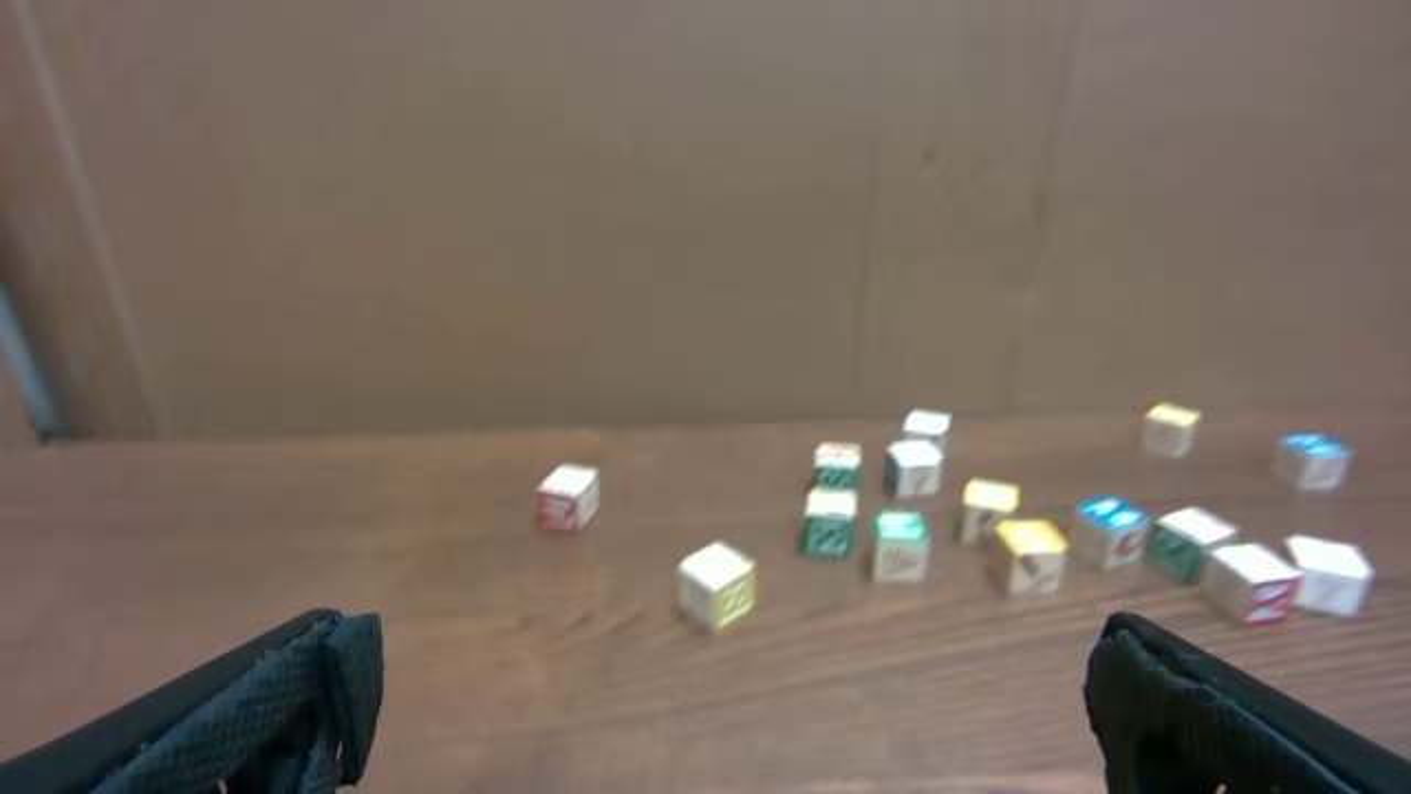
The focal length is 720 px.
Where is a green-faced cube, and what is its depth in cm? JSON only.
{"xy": [1193, 532], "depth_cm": 42.5}
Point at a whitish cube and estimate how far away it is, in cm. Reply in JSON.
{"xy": [1330, 561], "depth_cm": 39.8}
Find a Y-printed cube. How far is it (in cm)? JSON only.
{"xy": [717, 576], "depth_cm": 39.1}
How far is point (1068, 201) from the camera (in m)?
0.594
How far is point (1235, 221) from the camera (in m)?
0.608
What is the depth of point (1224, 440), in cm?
60.6
